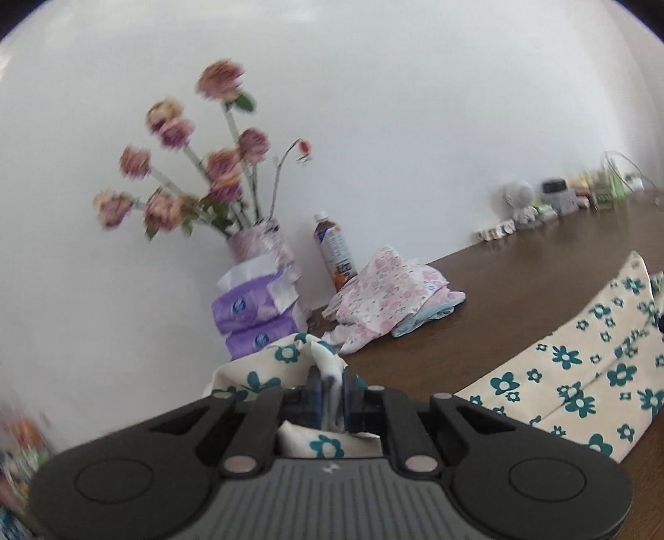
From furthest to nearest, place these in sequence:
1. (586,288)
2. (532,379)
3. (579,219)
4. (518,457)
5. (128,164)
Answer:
(579,219) → (128,164) → (586,288) → (532,379) → (518,457)

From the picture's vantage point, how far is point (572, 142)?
68.3 cm

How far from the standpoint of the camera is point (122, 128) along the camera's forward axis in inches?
24.61

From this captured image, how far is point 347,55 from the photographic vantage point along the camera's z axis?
0.616 m

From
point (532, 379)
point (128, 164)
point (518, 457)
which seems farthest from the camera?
point (128, 164)

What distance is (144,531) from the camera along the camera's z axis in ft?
0.113

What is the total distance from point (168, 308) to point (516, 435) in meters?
0.861

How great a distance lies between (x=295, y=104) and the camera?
0.649 m

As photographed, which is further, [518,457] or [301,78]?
[301,78]

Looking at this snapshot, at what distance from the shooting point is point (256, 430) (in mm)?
74

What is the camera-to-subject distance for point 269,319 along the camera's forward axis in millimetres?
517

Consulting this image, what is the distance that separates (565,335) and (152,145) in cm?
93.8

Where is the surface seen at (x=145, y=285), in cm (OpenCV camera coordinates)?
(-51.7, -4.1, 74.9)

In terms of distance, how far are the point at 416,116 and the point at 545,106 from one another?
1.591ft

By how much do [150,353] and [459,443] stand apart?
0.936 metres

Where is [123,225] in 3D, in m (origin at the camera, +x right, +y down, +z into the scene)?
(-0.582, -0.209, 0.702)

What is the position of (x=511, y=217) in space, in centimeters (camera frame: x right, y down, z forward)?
(50.6, -23.5, 74.6)

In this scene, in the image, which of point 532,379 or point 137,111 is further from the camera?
point 137,111

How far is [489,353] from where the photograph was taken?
0.316 meters

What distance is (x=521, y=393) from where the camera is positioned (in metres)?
0.222

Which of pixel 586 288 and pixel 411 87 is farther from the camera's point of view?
pixel 411 87

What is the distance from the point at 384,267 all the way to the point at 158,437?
531 millimetres

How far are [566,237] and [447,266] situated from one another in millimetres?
294
